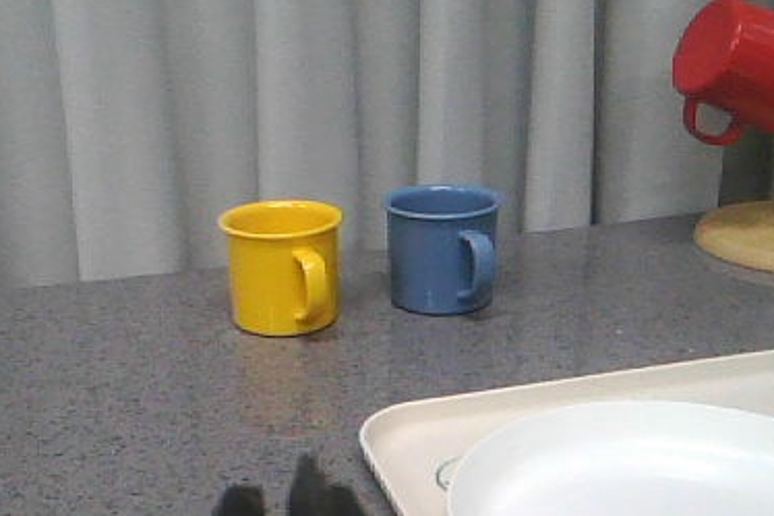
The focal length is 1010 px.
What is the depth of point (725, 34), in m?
0.674
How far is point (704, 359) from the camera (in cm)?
57.6
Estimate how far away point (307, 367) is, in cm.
58.9
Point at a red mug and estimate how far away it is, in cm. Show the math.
Pixel: (750, 61)
Edges: (727, 144), (766, 9)
Size in pixels = sqrt((766 - 727)^2 + (144 - 9)^2) = 141 px
Real size ≈ 9.0 cm
Depth = focal length * real size / size in pixels = 1010 * 9.0 / 141 = 64.5 cm
